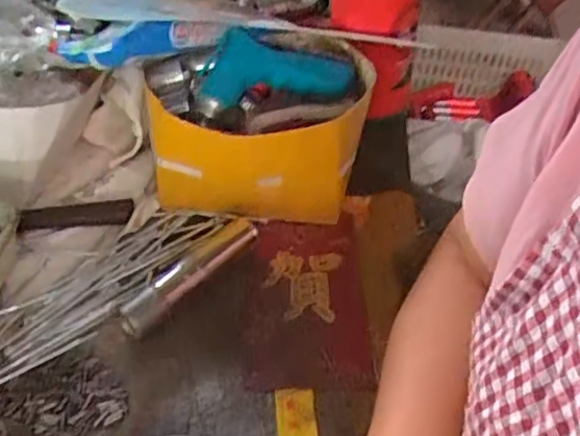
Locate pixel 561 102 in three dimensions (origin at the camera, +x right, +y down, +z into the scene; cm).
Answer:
(11.9, -5.1, 29.1)

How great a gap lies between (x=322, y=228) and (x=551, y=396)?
11.37 inches

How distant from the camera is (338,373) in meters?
0.434

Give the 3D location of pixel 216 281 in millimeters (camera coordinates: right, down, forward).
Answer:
(-55, 47, 474)

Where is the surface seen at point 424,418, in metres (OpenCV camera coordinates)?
(0.072, 0.107, 0.350)

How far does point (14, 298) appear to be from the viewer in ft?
1.514

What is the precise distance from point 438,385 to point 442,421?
2.2 centimetres

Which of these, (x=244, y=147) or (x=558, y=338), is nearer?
(x=558, y=338)

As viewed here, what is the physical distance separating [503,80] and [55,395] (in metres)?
1.396

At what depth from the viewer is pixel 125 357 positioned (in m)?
0.434

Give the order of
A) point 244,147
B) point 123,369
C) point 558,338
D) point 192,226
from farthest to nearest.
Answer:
1. point 192,226
2. point 244,147
3. point 123,369
4. point 558,338

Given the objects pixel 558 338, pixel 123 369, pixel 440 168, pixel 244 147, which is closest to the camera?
pixel 558 338

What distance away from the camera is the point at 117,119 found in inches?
21.53

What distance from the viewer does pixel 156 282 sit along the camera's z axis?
0.465 m

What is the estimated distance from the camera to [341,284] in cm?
49.3

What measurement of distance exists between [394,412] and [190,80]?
31.7cm

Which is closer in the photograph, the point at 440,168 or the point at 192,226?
the point at 192,226

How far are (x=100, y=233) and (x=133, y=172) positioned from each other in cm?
7.0

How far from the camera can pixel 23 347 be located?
436 mm

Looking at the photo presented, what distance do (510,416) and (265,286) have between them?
0.238 metres

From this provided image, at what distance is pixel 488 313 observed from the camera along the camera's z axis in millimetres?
319

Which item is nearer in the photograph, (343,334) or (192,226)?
(343,334)

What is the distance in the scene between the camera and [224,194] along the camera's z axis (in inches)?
20.60
